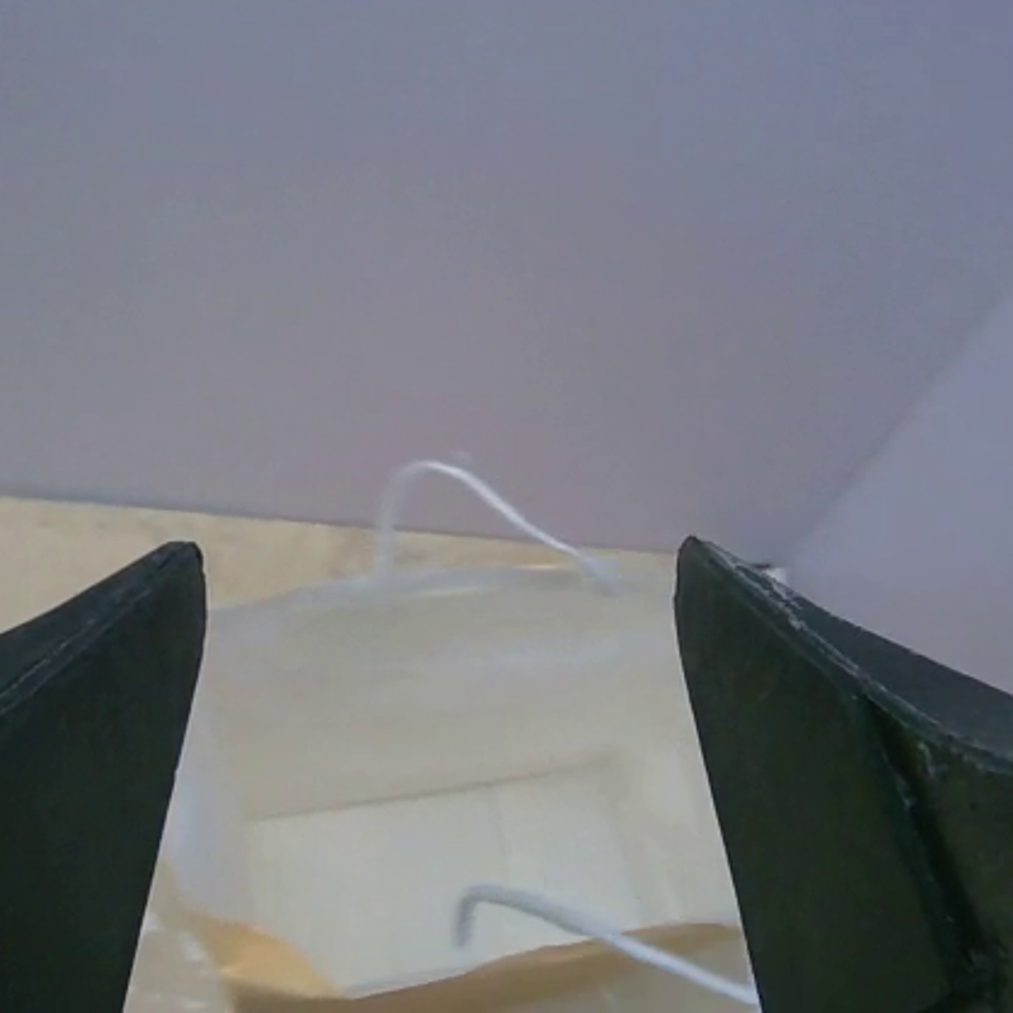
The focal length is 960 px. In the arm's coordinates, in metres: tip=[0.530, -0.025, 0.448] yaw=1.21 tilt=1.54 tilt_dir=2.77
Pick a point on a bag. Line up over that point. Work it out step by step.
Bag: pixel (511, 685)
Going straight down, the gripper lands at: (358, 997)
Error right in the picture ≈ 0.050 m
Error up in the picture ≈ 0.082 m
Picture right, in the arm's axes = (cos(yaw), sin(yaw)) = (cos(1.21), sin(1.21)) = (0.353, 0.936)
Picture up, in the arm's axes = (-sin(yaw), cos(yaw)) = (-0.936, 0.353)
Move = error right × picture right + error up × picture up = 0.050 × (0.353, 0.936) + 0.082 × (-0.936, 0.353) = (-0.059, 0.076) m
New position = tip + move = (0.530, -0.025) + (-0.059, 0.076) = (0.471, 0.051) m
Distance to move = √((-0.059)² + 0.076²) = 0.096 m
Already lined up (within 0.02 m)? 0.096 ≥ 0.02, so no
